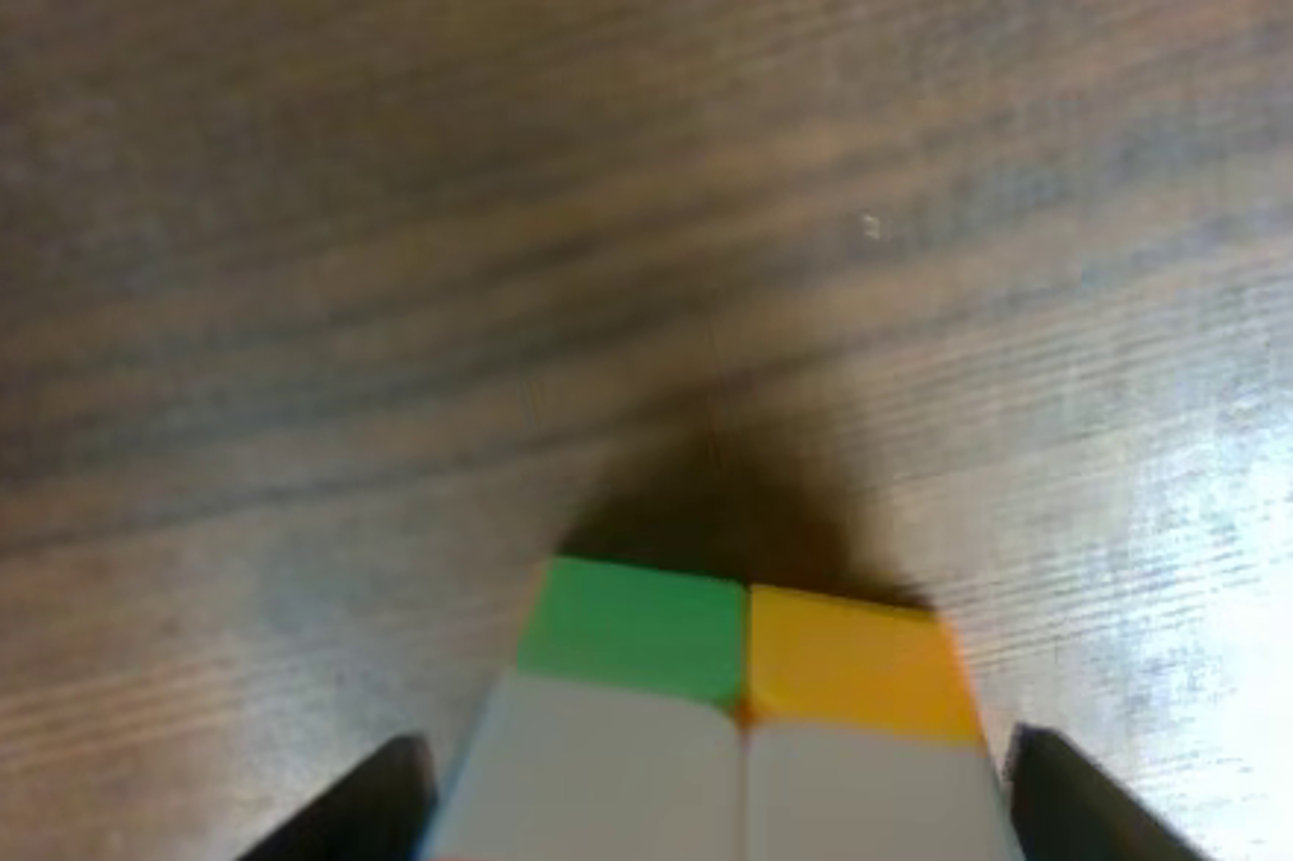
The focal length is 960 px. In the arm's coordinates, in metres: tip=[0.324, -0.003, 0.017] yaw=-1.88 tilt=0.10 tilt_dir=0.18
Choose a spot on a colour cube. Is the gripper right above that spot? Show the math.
Colour cube: pixel (721, 809)
Going straight down, the gripper lands at: (707, 638)
Offset right in the picture ~ 0.003 m
Offset up in the picture ~ 0.011 m (measured parallel to the ground, though from here the point appears below the landing spot)
Picture right, in the arm's axes = (cos(yaw), sin(yaw)) = (cos(-1.88), sin(-1.88)) = (-0.304, -0.953)
Picture up, in the arm's axes = (-sin(yaw), cos(yaw)) = (0.953, -0.304)
Move = offset right * picture right + offset up * picture up = 0.003 * (-0.304, -0.953) + 0.011 * (0.953, -0.304) = (0.010, -0.006) m
Target = tip + move = (0.324, -0.003) + (0.010, -0.006) = (0.334, -0.009) m
Length of the move = sqrt(0.010**2 + (-0.006)**2) = 0.012 m
Lined up (within 0.02 m)? 0.012 < 0.02, so yes
